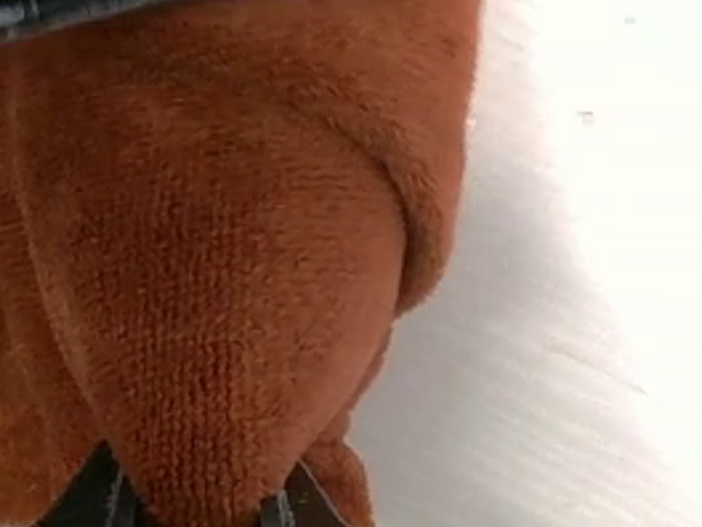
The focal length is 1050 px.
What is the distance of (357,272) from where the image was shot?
0.127m

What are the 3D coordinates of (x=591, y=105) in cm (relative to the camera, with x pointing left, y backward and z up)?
(-3.9, -18.0, 2.6)

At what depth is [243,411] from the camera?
4.53 inches

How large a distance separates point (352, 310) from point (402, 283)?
16 mm

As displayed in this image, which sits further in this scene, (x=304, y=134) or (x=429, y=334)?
(x=429, y=334)

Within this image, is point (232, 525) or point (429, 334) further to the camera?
point (429, 334)

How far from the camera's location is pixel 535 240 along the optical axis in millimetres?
184

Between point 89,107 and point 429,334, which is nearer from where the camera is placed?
point 89,107

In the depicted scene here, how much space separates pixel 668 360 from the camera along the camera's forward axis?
0.606ft

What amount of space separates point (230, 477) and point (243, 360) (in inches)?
0.51

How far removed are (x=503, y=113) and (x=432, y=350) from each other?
0.140 feet

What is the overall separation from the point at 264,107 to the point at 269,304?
0.079 feet

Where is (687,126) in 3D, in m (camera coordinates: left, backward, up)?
(-0.053, -0.179, 0.022)

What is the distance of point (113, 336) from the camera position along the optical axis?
11.7cm

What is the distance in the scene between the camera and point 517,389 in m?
0.189

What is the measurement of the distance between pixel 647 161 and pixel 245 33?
3.20 inches

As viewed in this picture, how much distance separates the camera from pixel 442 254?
14.0 cm

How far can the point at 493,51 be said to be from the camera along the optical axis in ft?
0.591

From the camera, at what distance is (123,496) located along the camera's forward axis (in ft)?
0.371

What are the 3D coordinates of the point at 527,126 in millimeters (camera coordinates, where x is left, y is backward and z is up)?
(-29, -182, 23)

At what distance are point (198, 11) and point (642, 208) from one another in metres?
0.088
